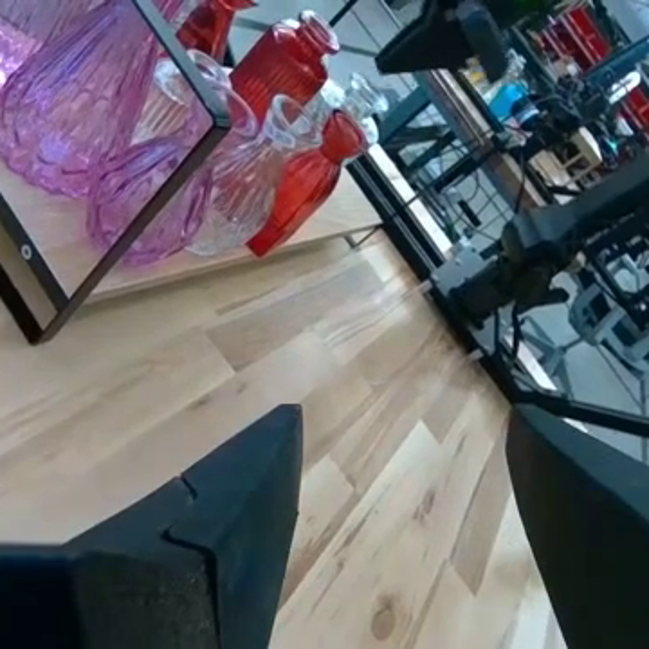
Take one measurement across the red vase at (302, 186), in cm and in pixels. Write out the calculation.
True span ≈ 11.8 cm
Endpoints: (249, 248), (358, 123)
Span in pixels = √((358 − 249)² + (248 − 123)²) = 166 px
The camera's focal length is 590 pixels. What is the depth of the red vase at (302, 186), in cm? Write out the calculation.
Distance = focal length × true span / span in pixels = 590 × 11.8 / 166 = 41.9 cm
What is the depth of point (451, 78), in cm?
172.7
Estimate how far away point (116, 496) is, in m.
0.308
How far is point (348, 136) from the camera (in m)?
0.401
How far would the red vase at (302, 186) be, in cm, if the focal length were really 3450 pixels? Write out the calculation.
Distance = focal length × true span / span in pixels = 3450 × 11.8 / 166 = 245.2 cm
